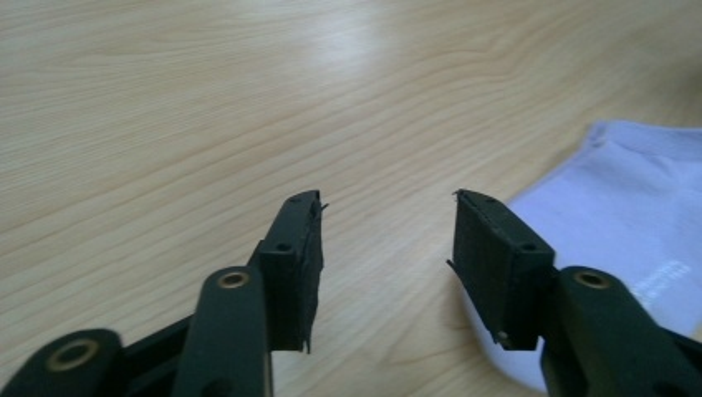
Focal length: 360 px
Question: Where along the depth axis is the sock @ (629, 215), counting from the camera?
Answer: That's 17cm.

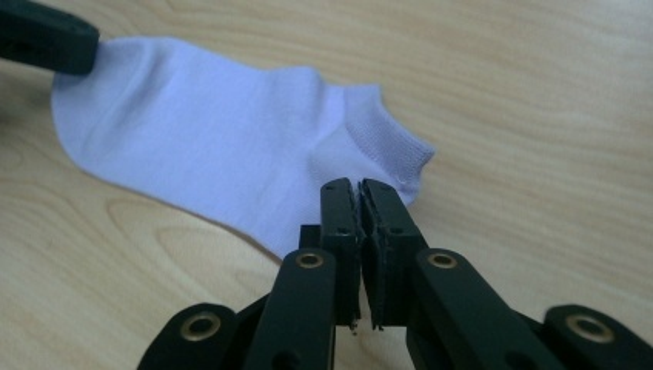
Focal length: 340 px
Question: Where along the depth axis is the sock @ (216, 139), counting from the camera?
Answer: That's 15cm.

